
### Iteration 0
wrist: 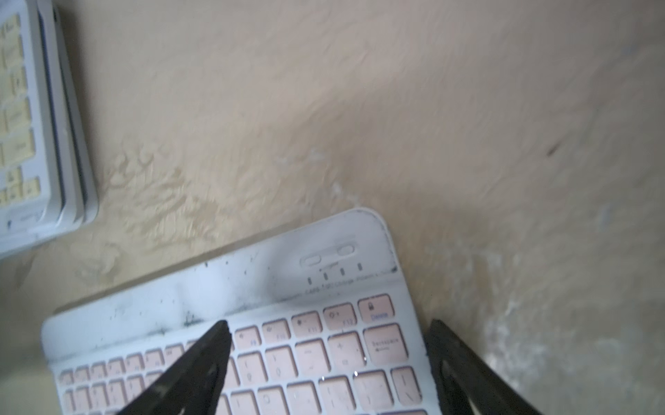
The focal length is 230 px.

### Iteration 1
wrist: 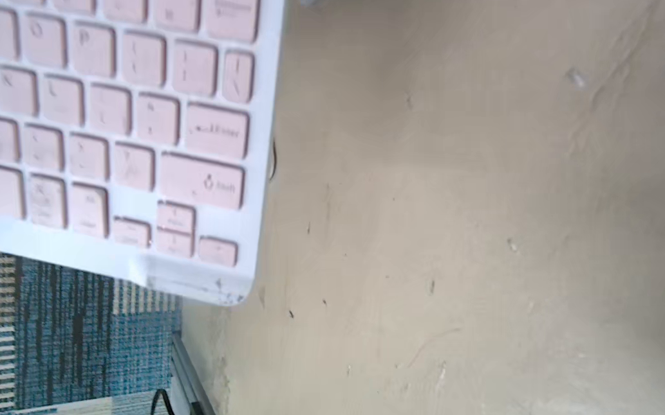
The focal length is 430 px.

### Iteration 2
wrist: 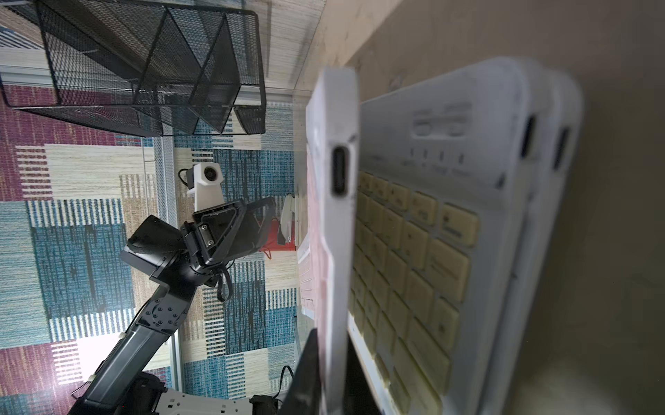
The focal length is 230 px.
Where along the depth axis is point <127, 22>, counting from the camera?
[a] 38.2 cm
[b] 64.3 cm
a
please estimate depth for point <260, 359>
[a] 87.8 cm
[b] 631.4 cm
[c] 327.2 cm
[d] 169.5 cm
a
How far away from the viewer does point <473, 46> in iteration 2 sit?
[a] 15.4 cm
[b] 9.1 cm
b
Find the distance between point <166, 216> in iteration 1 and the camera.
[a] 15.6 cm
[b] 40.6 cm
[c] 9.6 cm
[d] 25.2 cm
a
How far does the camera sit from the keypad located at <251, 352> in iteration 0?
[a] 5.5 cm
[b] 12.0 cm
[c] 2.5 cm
b
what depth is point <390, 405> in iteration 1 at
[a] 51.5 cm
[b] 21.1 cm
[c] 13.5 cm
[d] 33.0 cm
b
